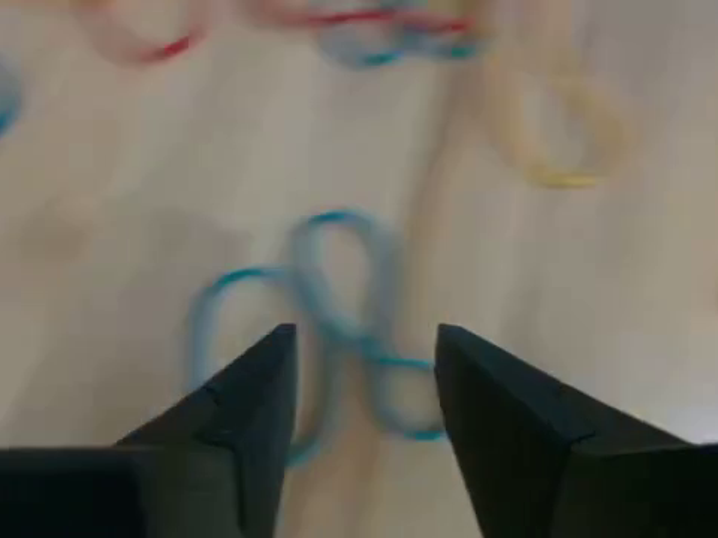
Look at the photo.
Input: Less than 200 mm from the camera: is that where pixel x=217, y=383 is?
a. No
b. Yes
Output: b
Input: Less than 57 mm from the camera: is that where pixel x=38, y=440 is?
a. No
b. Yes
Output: a
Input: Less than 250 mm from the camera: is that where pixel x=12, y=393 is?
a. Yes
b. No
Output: a
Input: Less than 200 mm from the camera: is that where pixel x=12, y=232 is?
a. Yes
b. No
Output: a
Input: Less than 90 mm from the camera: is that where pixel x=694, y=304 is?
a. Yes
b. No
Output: b
